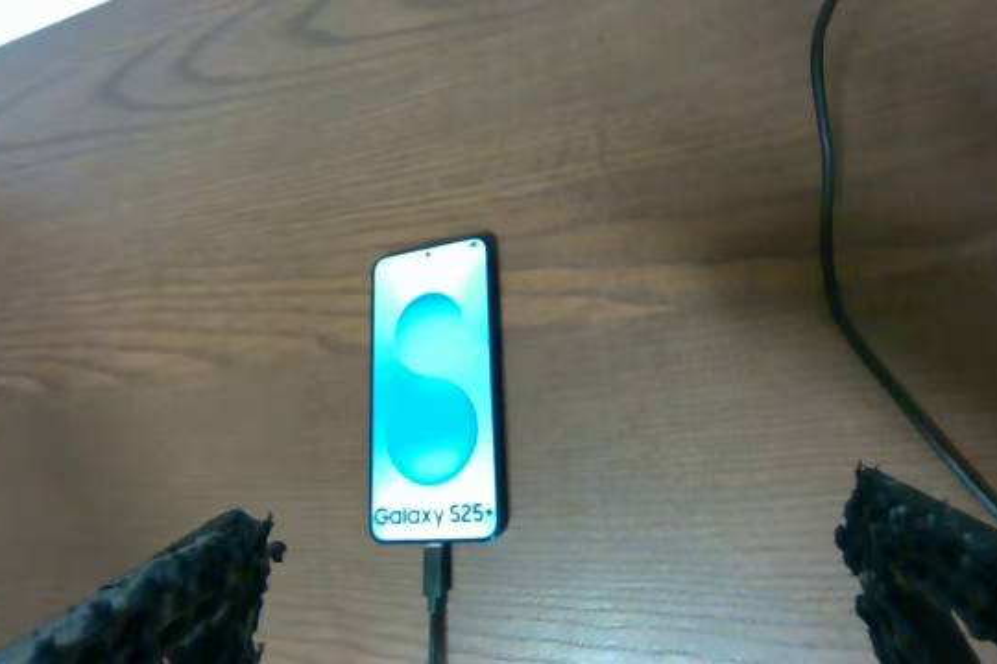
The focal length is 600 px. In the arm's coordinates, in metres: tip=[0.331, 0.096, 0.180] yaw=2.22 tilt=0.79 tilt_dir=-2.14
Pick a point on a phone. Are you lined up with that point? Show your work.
Phone: at (436, 404)
Where the gripper would land if lowered vertically: (677, 529)
Error right in the image ≈ -0.117 m
Error up in the image ≈ 0.060 m
Image right, in the arm's axes = (cos(yaw), sin(yaw)) = (cos(2.22), sin(2.22)) = (-0.605, 0.797)
Image up, in the arm's axes = (-sin(yaw), cos(yaw)) = (-0.797, -0.605)
Move = error right * image right + error up * image up = -0.117 * (-0.605, 0.797) + 0.060 * (-0.797, -0.605) = (0.023, -0.130) m
Goal = tip + move = (0.331, 0.096) + (0.023, -0.130) = (0.354, -0.034) m
Length of the move = sqrt(0.023^2 + (-0.130)^2) = 0.132 m
Lined up (within 0.02 m)? 0.132 >= 0.02, so no
